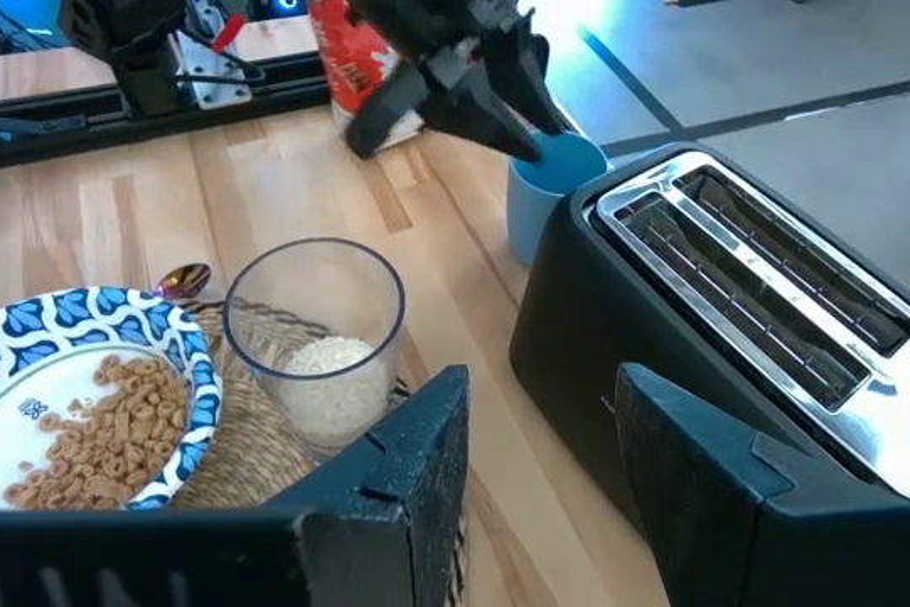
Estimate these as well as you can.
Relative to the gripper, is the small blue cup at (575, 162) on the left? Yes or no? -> no
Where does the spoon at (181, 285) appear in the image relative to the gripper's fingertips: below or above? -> above
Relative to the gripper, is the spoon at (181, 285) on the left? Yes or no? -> yes
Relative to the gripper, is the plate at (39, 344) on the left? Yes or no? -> yes
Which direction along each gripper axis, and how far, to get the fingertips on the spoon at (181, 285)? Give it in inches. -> left by 10.2 inches, down by 3.1 inches, forward by 11.8 inches
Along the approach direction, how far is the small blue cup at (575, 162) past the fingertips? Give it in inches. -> about 14.5 inches
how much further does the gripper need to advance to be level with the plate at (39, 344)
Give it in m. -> about 0.236 metres
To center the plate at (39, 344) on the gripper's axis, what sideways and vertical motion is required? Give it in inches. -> left by 12.8 inches, down by 3.9 inches
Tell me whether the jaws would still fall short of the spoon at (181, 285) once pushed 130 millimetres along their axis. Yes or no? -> yes
